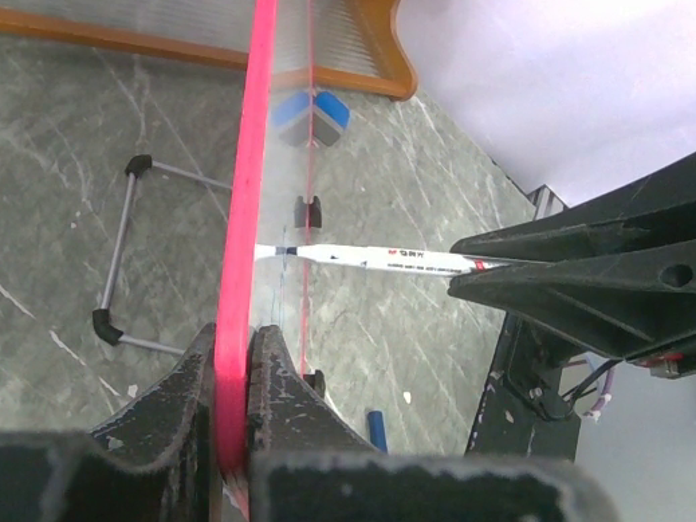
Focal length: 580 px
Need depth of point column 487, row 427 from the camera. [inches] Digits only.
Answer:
21.7
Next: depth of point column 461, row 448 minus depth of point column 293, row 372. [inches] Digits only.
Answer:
16.1
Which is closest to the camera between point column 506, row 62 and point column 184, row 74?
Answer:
point column 184, row 74
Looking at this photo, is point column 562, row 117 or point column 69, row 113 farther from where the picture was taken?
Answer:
point column 562, row 117
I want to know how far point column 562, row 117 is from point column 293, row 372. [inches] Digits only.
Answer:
31.2
